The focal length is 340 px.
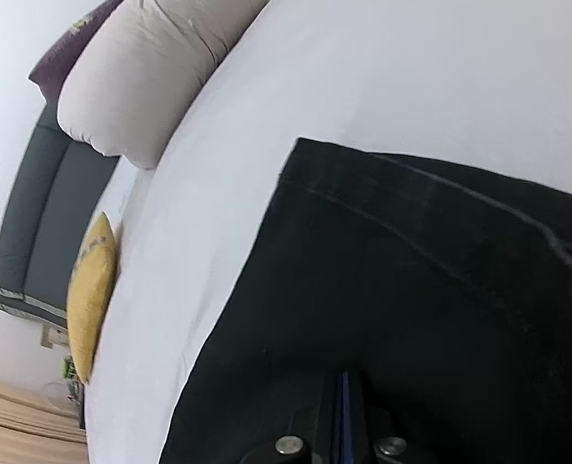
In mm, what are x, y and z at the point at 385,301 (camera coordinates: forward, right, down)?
(123, 38, 26)

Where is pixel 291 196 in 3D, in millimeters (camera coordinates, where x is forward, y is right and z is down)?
(203, 3, -21)

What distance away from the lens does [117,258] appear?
914mm

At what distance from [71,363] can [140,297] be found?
1.646m

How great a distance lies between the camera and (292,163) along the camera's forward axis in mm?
216

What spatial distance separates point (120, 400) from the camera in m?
0.449

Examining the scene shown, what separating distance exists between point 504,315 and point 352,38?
258mm

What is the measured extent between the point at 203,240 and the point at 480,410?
275 millimetres

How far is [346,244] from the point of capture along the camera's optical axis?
152mm

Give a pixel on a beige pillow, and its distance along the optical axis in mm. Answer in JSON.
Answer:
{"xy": [157, 52], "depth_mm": 677}

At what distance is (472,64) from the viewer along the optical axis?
0.143m

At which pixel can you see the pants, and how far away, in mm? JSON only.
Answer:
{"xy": [456, 295], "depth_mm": 101}

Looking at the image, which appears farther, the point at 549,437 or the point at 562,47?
the point at 562,47

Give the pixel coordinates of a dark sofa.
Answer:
(36, 217)

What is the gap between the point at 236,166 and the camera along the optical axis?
318mm

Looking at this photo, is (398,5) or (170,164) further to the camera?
(170,164)

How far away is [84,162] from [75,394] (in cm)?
129.7

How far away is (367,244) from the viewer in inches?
5.60

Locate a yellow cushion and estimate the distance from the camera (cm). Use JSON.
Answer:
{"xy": [94, 289], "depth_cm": 80.4}

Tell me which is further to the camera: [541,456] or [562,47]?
[562,47]

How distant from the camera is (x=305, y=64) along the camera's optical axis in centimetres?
30.5
